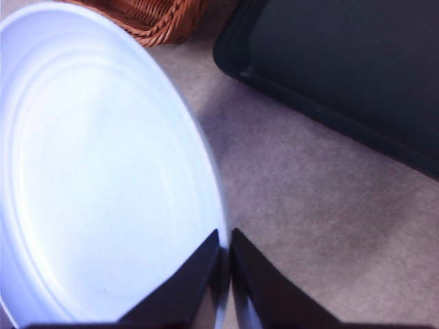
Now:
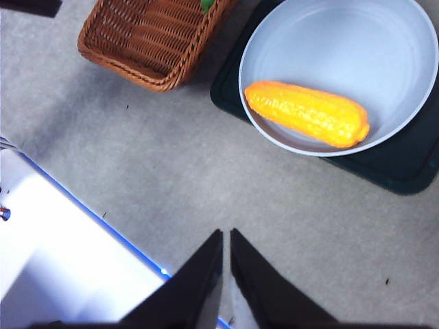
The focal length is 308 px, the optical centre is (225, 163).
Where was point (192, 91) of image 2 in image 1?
[191, 50]
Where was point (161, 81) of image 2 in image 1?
[147, 33]
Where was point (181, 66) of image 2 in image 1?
[174, 12]
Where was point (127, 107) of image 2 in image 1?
hidden
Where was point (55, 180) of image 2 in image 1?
hidden
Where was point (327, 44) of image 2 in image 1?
out of view
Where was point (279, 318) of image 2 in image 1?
on the gripper
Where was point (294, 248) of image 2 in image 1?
[312, 256]
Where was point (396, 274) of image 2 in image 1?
out of view
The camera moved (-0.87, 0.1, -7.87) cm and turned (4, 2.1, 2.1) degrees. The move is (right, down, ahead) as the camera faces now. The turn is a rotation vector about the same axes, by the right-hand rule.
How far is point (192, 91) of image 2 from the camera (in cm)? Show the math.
Same point in image 1: (191, 50)
Lens distortion: small
Corrected for the turn = (191, 50) rotated by (-4, -2.1, -2.1) degrees = (177, 75)
Shift in y = 75 - 91 = -16 px
Pixels from centre = 75 - 163 = -88 px
Depth = (focal length * move down - pixels from centre * move ahead) / shift = (308 * 0.1 - (-88) * (-7.87)) / (-16) = (30.8 - 692.56) / (-16) = -661.76 / (-16) = 41.4 cm
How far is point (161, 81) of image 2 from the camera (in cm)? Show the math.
Same point in image 1: (147, 33)
Lens distortion: small
Corrected for the turn = (147, 33) rotated by (-4, -2.1, -2.1) degrees = (133, 60)
Shift in x = 133 - 161 = -28 px
Pixels from centre = 133 - 225 = -92 px
Depth = (focal length * move right - pixels from centre * move ahead) / shift = (308 * (-0.87) - (-92) * (-7.87)) / (-28) = (-267.96 - 724.04) / (-28) = -992 / (-28) = 35.4 cm
